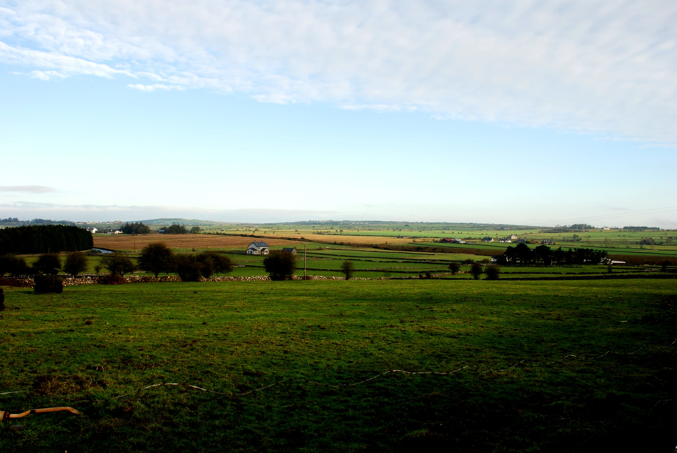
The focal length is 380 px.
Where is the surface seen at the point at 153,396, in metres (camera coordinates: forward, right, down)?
(9.55, -4.70, 4.32)

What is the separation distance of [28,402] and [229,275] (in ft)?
169

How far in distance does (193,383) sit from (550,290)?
31681 millimetres

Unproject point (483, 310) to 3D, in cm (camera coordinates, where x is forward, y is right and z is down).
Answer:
(2288, 883, 513)

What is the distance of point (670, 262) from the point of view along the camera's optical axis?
78.3m

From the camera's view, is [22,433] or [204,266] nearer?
[22,433]

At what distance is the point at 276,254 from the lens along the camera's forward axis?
5503cm

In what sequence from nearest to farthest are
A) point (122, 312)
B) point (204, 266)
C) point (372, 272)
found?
point (122, 312) < point (204, 266) < point (372, 272)

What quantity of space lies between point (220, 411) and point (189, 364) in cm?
371

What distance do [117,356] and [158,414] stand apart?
16.6 feet

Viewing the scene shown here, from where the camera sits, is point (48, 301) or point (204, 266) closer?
point (48, 301)

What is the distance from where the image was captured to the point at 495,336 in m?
16.0

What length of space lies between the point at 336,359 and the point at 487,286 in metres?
28.9

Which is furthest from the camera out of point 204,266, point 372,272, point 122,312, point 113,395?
point 372,272

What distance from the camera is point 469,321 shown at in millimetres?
19453

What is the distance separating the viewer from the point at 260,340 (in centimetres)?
1518

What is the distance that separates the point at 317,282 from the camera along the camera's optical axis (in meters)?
44.7

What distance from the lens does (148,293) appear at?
30.9m

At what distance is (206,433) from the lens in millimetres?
7758

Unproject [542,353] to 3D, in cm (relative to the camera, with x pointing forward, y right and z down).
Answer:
(1351, 733, 458)

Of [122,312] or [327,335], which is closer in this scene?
[327,335]

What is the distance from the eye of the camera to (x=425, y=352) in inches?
537

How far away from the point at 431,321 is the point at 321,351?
7.82 meters
